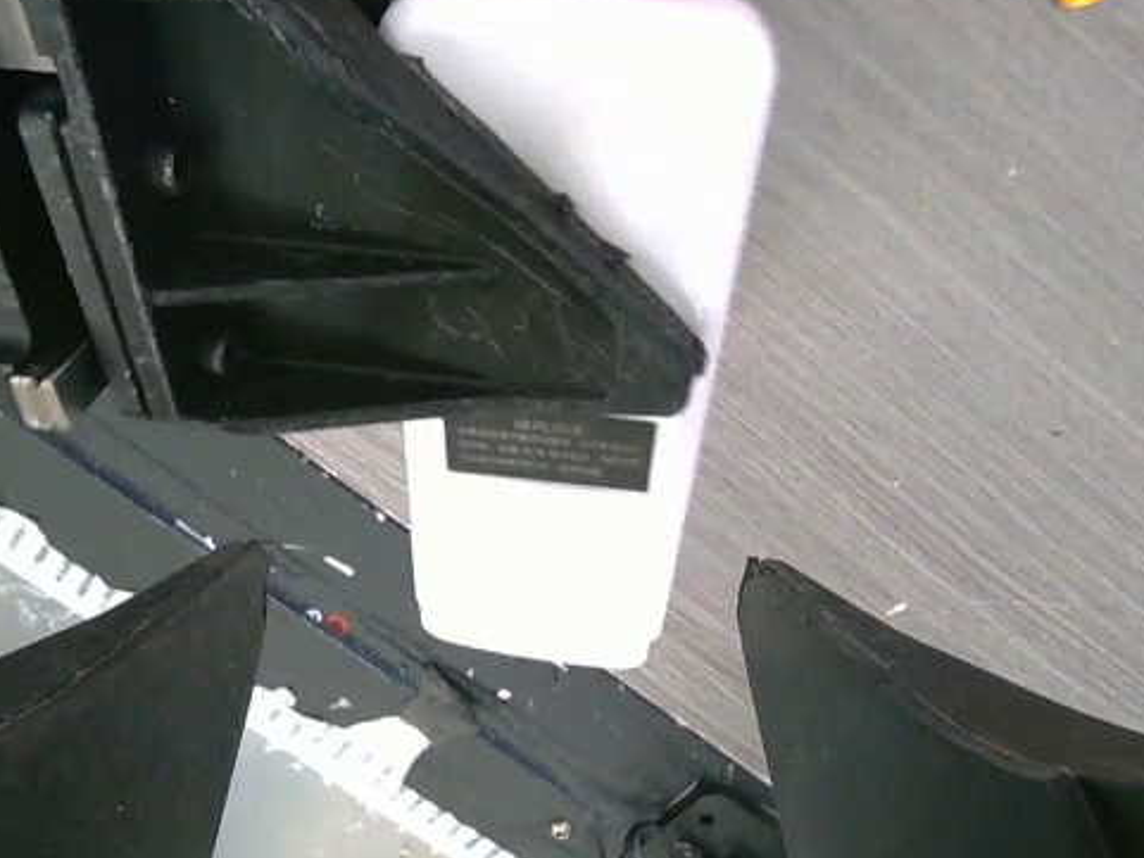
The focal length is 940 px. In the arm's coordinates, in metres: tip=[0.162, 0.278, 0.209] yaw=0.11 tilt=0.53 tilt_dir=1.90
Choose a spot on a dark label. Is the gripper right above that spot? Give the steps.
Dark label: at (574, 448)
Spot straight below the gripper: (519, 507)
Offset right in the image ~ 0.011 m
Offset up in the image ~ 0.014 m
Image right, in the arm's axes = (cos(yaw), sin(yaw)) = (cos(0.11), sin(0.11)) = (0.994, 0.110)
Image up, in the arm's axes = (-sin(yaw), cos(yaw)) = (-0.110, 0.994)
Move = offset right * image right + offset up * image up = 0.011 * (0.994, 0.110) + 0.014 * (-0.110, 0.994) = (0.009, 0.015) m
Target = tip + move = (0.162, 0.278) + (0.009, 0.015) = (0.171, 0.293) m
Distance to move = sqrt(0.009**2 + 0.015**2) = 0.017 m
Lined up (within 0.02 m)? 0.017 < 0.02, so yes
